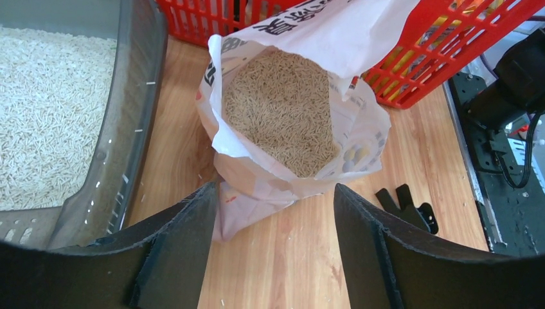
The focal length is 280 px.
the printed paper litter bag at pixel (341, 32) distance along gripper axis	4.7 cm
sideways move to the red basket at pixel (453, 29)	Right by 19.0 cm
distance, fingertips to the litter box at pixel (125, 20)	23.4 cm
